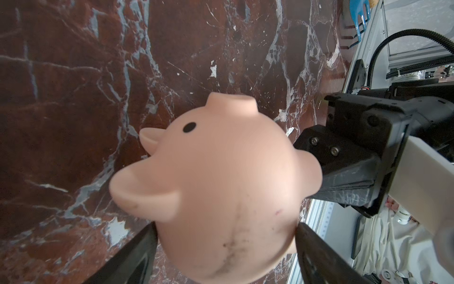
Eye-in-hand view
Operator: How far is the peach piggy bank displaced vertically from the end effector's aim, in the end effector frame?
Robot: Up 0.041 m.
